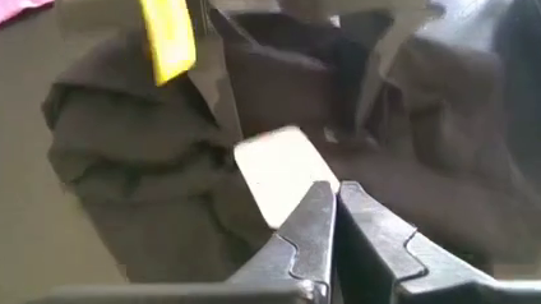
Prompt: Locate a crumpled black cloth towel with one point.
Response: (137, 152)

